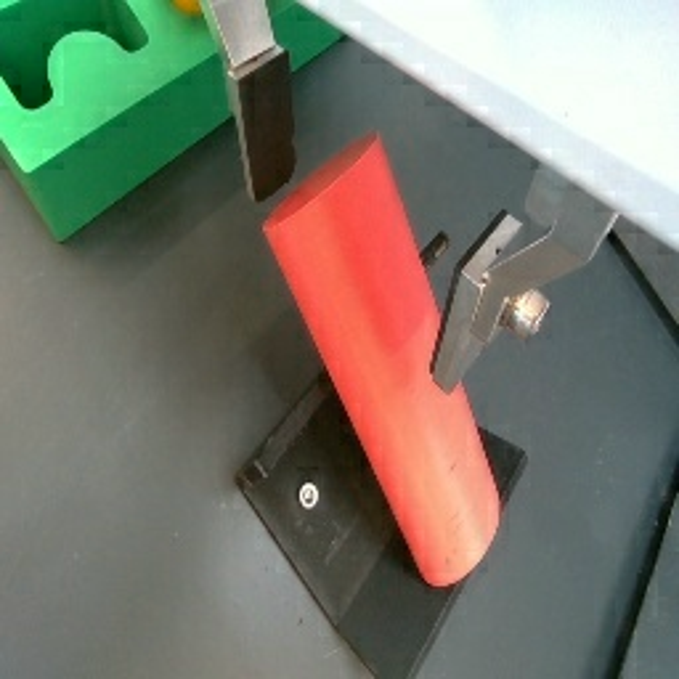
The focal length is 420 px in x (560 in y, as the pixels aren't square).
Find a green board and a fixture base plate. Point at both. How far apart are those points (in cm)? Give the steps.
Green board: pixel (102, 120), depth ≈ 18.3 cm
Fixture base plate: pixel (332, 505), depth ≈ 22.1 cm
Difference in the image plane ≈ 17.4 cm
Depth difference = 22.1 − 18.3 = 3.8 cm
Distance = √(difference in the image plane² + depth difference²) = √(17.4² + 3.8²) = 17.8 cm
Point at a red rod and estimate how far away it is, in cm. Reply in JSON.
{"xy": [377, 340], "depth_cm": 15.4}
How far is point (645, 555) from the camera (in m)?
0.290
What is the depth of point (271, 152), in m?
0.152
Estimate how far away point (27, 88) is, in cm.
21.0
